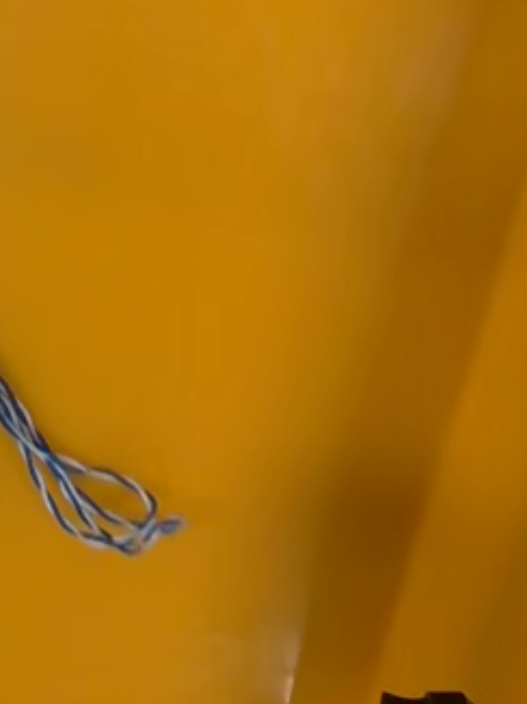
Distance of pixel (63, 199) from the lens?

191 millimetres

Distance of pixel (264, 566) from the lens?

231 millimetres

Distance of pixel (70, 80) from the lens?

183 millimetres

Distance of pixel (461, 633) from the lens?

208 millimetres

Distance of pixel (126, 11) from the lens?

181 millimetres

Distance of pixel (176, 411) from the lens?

212 millimetres

